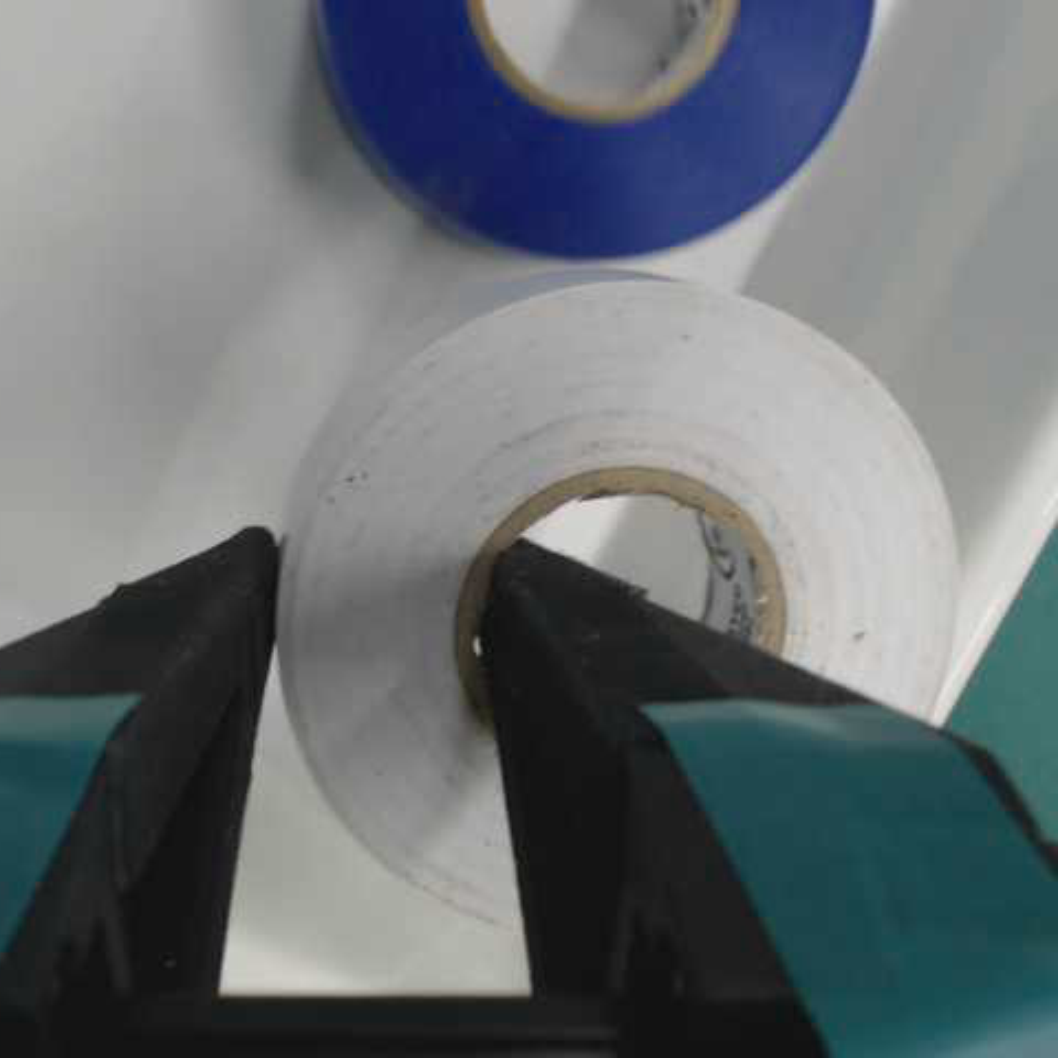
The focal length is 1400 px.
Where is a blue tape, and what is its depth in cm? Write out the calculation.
Position in the image: (419, 111)
Edge pixels: (349, 130), (829, 130)
Size in pixels = 829 − 349 = 480 px
Physical size ≈ 6.6 cm
Distance from the camera = focal length × physical size ÷ size in pixels = 1400 × 6.6 ÷ 480 = 19.2 cm
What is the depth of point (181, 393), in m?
0.208
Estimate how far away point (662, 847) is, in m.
0.080
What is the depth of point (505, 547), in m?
0.137
